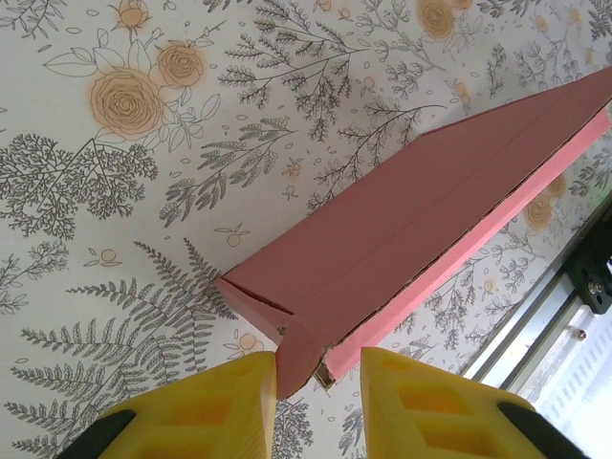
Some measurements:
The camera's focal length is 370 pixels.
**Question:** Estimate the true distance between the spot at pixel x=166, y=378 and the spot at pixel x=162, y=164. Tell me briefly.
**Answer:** Estimated: 129 mm.

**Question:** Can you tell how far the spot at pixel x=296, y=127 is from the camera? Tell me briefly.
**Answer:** Maybe 263 mm.

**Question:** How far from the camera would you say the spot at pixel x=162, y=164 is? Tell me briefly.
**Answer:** Approximately 227 mm.

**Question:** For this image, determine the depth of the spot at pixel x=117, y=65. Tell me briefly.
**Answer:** Somewhere near 219 mm.

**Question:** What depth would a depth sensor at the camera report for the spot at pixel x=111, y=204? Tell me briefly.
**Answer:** About 216 mm from the camera.

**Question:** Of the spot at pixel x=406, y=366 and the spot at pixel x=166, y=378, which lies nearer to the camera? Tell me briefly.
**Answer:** The spot at pixel x=406, y=366.

